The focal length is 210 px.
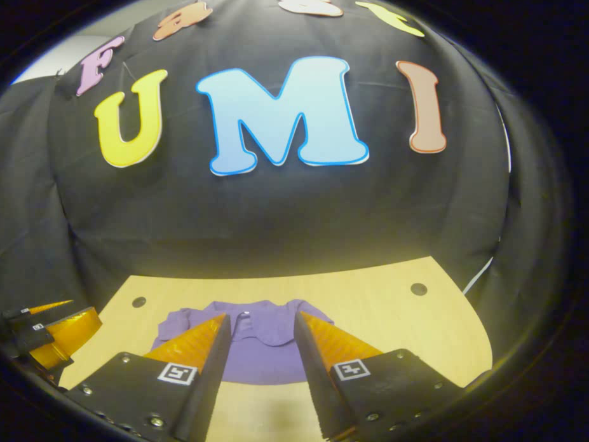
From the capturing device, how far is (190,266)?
55.8 centimetres

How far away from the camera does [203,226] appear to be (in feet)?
1.630

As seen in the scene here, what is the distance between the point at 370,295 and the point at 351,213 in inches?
10.09

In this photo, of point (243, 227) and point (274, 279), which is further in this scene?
point (274, 279)

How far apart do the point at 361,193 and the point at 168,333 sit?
0.606 meters

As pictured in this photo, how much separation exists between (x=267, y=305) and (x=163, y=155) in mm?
505

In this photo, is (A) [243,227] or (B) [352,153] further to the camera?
(A) [243,227]

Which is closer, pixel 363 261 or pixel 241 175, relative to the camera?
pixel 241 175

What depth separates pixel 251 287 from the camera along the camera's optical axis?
546mm

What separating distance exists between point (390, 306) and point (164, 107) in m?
0.820

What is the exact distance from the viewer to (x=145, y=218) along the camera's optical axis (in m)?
0.476

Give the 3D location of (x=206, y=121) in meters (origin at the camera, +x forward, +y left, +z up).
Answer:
(0.387, 0.192, 0.268)

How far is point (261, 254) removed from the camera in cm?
54.6

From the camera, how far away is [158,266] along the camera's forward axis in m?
0.552

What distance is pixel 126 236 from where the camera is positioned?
494 mm

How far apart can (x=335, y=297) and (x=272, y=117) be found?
517 millimetres

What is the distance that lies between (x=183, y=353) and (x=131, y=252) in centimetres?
66.7

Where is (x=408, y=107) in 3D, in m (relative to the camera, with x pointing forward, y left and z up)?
(0.369, -0.299, 0.316)

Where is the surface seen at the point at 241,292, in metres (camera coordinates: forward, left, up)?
(0.529, 0.144, -0.230)

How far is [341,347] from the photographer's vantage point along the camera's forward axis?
9.1 centimetres

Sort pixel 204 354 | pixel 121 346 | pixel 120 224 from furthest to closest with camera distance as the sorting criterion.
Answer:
pixel 120 224, pixel 121 346, pixel 204 354

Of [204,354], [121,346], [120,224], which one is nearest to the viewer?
[204,354]

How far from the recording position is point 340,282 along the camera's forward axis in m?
0.559
